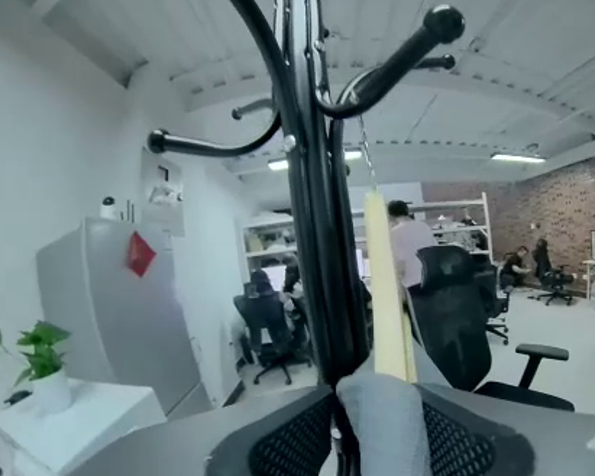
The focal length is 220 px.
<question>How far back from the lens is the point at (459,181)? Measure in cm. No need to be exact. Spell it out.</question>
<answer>Three hundred fifty-seven centimetres.</answer>
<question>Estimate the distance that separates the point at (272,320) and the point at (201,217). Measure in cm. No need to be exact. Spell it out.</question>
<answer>One hundred eighteen centimetres.</answer>
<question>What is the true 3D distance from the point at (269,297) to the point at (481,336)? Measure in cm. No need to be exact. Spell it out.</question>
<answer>One hundred seventy-four centimetres.</answer>
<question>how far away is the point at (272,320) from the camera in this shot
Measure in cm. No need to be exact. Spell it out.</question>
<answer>Two hundred five centimetres.</answer>
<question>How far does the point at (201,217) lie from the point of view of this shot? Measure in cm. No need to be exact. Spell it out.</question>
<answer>Two hundred eleven centimetres.</answer>
